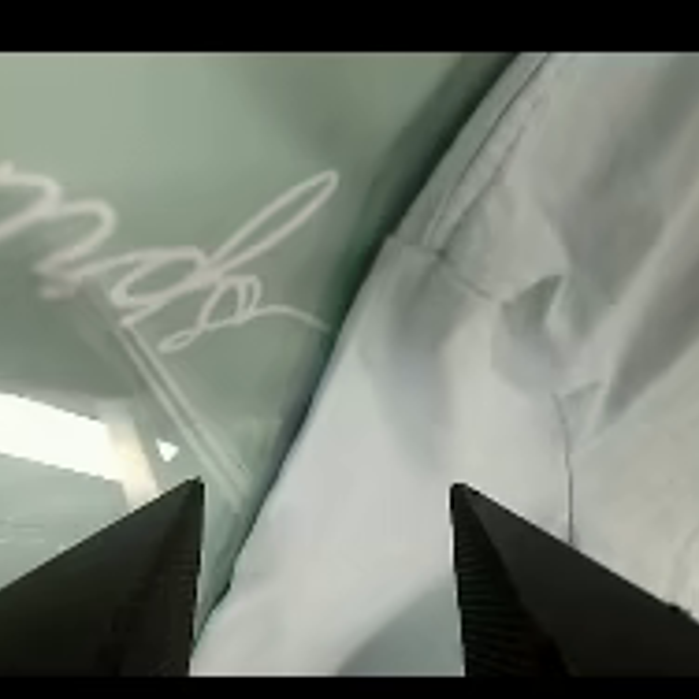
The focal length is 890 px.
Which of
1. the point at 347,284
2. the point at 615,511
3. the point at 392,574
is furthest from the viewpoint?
the point at 615,511

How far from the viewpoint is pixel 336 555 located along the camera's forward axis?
10.67 inches

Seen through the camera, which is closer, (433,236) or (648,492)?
(433,236)

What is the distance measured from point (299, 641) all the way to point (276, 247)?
168mm

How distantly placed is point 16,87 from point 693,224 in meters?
0.209

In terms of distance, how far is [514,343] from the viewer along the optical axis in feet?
0.832

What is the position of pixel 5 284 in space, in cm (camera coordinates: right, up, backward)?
(-5.6, 1.1, -14.4)

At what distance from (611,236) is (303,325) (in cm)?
10.1

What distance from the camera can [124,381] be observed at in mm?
173

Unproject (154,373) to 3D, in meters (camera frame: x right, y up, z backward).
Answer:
(-0.039, -0.005, -0.176)

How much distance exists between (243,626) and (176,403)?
4.23 inches

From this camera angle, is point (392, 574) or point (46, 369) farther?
point (392, 574)

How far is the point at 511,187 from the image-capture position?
20.7 cm

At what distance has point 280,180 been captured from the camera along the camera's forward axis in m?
0.166

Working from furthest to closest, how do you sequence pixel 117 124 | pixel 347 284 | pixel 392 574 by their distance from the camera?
pixel 392 574 > pixel 347 284 > pixel 117 124

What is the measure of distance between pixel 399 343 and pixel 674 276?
11.5cm

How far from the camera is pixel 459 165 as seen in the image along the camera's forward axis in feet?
0.626

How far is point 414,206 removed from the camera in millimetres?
191

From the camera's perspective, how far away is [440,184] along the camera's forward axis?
191 mm

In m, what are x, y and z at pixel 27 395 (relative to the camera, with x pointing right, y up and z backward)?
(-0.058, -0.008, -0.161)

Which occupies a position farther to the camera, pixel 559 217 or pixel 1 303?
pixel 559 217

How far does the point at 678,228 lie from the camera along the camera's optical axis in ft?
0.878

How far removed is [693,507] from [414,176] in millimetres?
354
